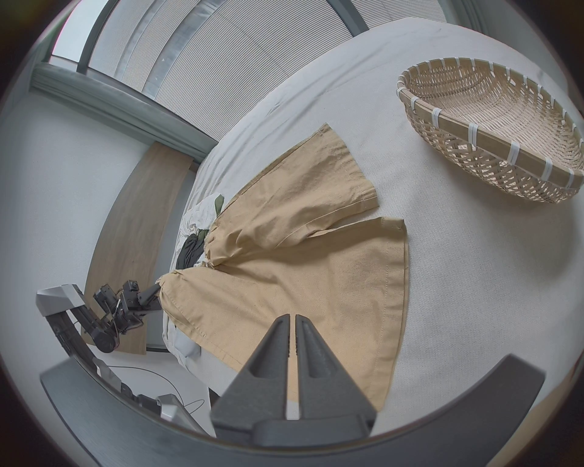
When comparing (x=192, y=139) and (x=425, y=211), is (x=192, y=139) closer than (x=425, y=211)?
No

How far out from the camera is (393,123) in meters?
0.201

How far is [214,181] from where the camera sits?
688mm

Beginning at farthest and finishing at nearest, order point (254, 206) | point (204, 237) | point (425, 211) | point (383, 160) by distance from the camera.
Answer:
point (204, 237)
point (254, 206)
point (383, 160)
point (425, 211)

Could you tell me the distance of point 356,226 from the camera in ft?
0.595

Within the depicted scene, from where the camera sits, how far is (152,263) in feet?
2.463

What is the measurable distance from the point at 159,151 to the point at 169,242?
777 mm

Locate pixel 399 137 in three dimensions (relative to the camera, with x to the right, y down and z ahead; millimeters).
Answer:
(165, -148, 188)

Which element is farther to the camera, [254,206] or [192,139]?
[192,139]

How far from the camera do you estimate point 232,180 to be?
0.545 metres

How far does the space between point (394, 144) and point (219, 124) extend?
4.478 feet

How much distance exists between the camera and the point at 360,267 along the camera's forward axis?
7.17 inches

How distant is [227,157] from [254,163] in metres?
0.345

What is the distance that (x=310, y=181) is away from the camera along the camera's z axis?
25.0 cm

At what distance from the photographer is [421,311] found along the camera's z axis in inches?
4.80

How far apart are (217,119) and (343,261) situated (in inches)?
55.85

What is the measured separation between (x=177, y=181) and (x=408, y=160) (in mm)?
1397

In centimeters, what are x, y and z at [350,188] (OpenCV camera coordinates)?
(8.0, -6.2, 19.9)

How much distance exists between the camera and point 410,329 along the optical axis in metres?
0.123

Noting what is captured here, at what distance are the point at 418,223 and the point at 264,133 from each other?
0.560 meters

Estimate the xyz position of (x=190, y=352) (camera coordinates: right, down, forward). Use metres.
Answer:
(-0.289, 0.336, 0.335)

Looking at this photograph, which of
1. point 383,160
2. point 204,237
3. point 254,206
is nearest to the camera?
point 383,160

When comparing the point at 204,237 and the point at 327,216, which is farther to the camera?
the point at 204,237
